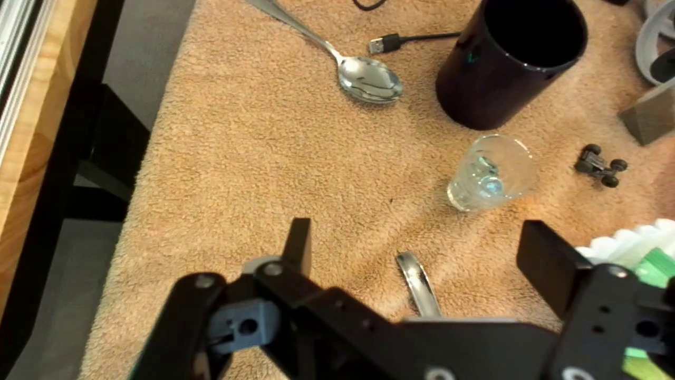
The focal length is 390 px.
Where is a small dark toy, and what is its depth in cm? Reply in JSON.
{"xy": [591, 165], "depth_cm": 34.1}
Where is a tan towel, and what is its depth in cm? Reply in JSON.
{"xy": [270, 152], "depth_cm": 32.5}
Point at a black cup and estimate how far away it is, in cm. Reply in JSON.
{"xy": [521, 43], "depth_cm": 33.6}
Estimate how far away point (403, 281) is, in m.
0.305
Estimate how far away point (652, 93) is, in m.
0.344
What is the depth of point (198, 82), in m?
0.335
